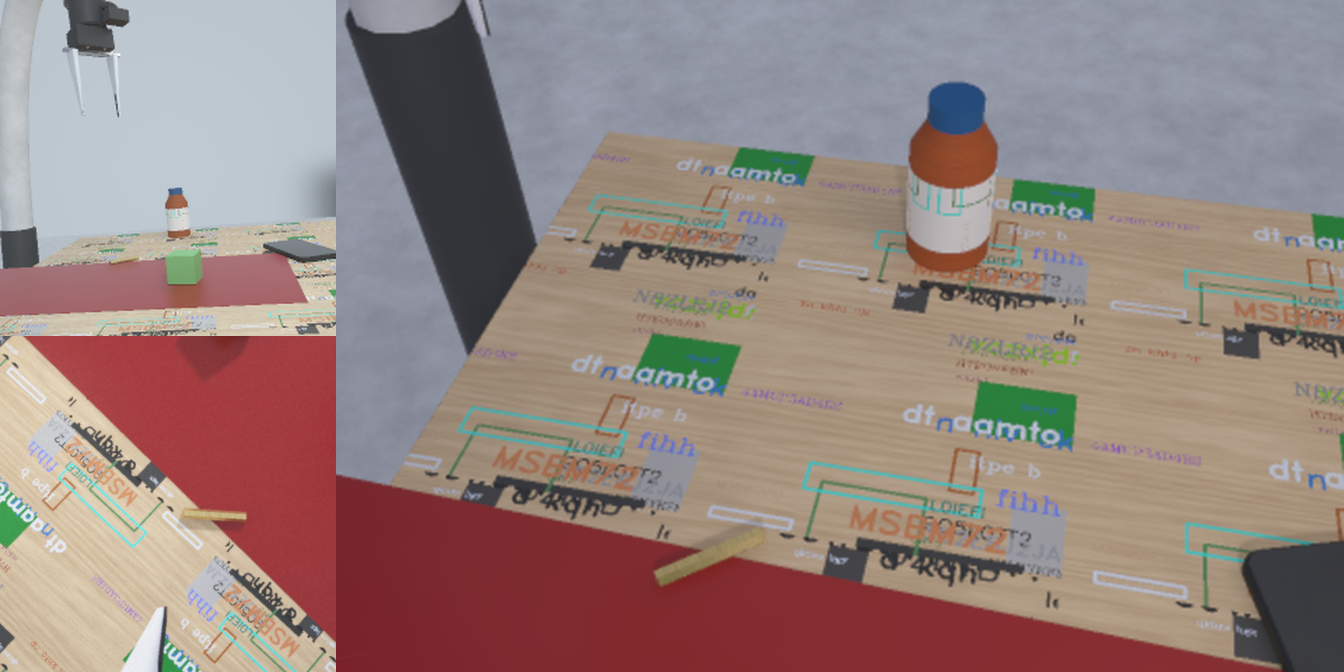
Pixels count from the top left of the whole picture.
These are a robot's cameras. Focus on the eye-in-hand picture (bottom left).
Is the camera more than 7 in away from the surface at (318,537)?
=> Yes
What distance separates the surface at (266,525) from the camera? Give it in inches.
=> 16.1 in
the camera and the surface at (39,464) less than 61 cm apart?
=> Yes
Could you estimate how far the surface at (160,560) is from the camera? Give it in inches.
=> 16.0 in
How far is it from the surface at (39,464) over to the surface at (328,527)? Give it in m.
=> 0.245 m
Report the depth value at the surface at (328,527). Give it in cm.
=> 40.9 cm
